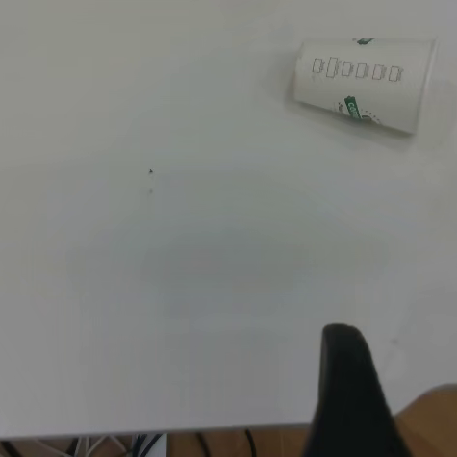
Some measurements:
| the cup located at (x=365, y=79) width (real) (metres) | 0.07 |
